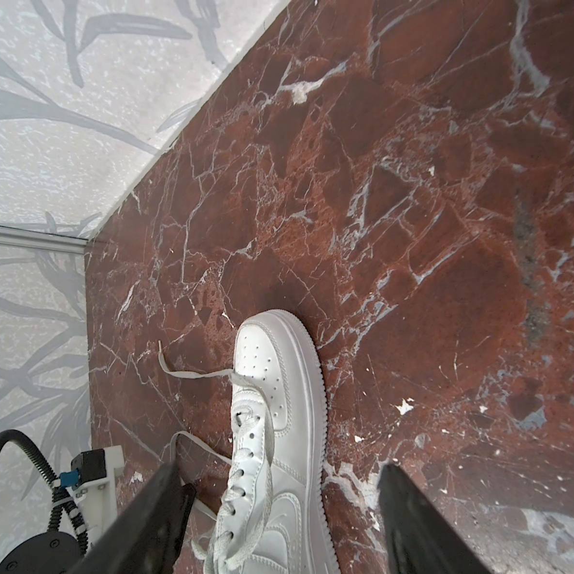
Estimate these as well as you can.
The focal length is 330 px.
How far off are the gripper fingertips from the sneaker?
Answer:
18.3 cm
